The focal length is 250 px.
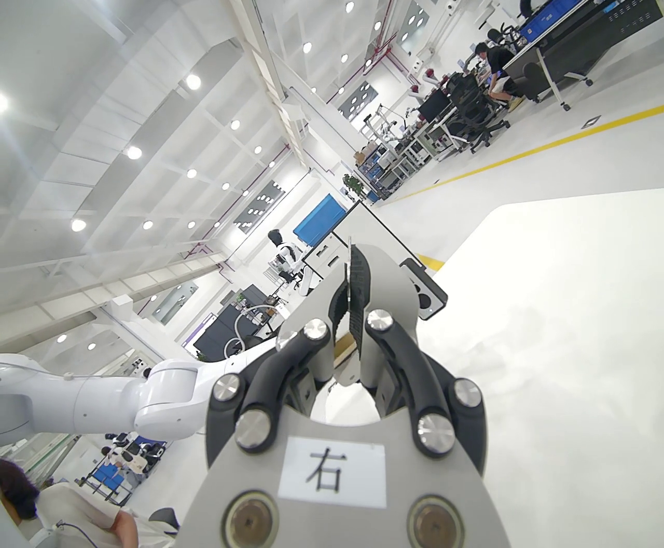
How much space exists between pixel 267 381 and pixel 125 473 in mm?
7188

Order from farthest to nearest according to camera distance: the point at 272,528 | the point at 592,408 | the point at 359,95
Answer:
the point at 359,95
the point at 592,408
the point at 272,528

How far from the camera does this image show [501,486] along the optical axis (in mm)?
211

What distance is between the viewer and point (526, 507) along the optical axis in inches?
7.21

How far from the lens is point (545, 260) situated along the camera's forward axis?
348 mm

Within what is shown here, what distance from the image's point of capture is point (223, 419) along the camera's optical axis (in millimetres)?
73

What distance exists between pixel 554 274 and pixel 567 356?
0.407 ft

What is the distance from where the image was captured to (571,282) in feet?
0.960

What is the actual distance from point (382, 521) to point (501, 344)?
1.114 feet

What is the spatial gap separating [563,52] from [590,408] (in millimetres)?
3698

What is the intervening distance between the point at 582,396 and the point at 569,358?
0.041 meters

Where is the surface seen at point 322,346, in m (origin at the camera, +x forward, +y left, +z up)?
(0.092, 0.005, -0.031)

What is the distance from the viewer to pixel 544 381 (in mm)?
244

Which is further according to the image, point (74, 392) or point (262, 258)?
point (262, 258)

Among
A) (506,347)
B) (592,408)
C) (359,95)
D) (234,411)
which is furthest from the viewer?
(359,95)

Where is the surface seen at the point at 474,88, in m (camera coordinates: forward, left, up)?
(3.863, -2.225, 2.788)

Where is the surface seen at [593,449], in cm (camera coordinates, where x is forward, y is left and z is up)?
(17.5, -20.4, -14.9)

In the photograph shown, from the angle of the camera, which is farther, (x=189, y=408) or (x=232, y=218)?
(x=232, y=218)

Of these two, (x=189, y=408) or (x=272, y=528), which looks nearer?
(x=272, y=528)

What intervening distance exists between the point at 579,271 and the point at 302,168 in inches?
292.92

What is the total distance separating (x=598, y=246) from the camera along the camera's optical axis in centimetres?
29.4

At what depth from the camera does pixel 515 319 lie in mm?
324

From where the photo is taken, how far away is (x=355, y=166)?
6686 mm
